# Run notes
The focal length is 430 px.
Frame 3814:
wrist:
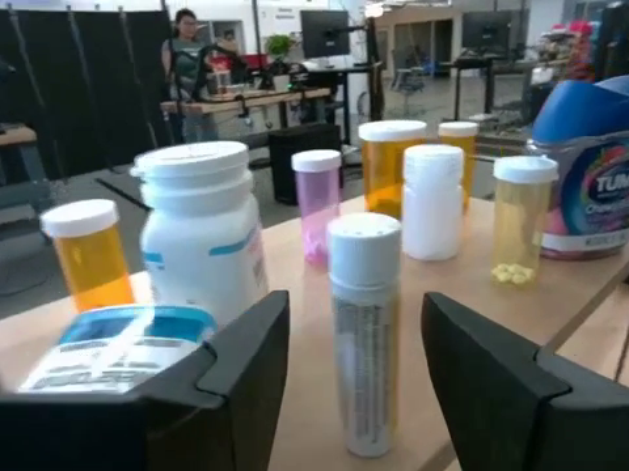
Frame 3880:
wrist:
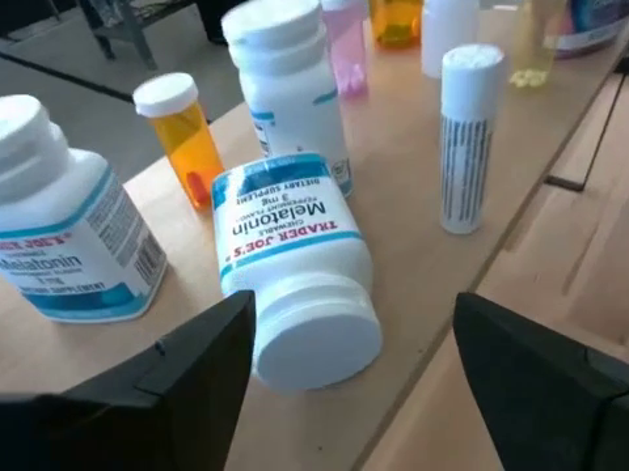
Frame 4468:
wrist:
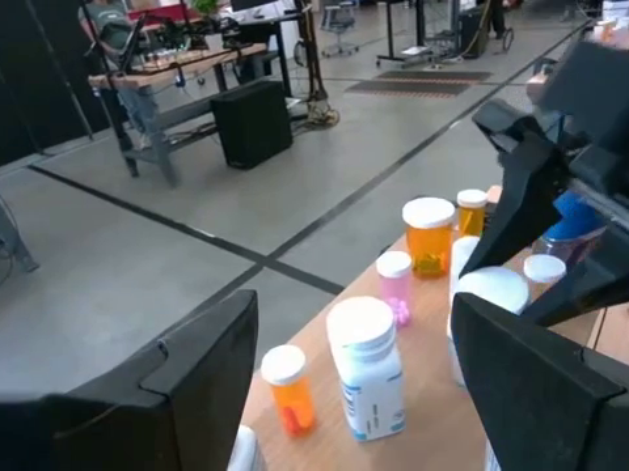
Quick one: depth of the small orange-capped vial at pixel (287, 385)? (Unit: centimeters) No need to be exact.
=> 25
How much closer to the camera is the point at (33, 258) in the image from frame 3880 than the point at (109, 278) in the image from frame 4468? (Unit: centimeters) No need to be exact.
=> 214
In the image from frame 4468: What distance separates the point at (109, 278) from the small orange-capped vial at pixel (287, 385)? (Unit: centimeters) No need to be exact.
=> 231
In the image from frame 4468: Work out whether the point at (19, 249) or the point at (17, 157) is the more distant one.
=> point at (17, 157)
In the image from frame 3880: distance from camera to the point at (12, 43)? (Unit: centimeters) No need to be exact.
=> 374
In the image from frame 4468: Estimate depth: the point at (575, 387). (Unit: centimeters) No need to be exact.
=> 6
